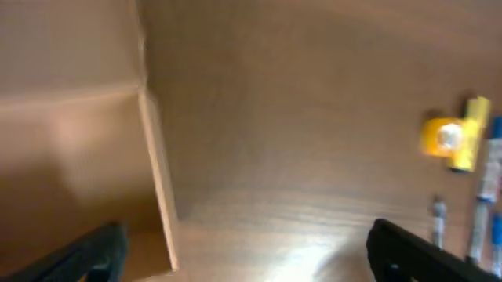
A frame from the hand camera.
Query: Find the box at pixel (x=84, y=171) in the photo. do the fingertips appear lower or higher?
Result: lower
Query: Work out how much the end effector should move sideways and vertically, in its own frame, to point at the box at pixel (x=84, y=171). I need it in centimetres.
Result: left: 16.5; down: 6.3
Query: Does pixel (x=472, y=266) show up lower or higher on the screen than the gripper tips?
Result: lower
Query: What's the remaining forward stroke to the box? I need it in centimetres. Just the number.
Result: 13.9
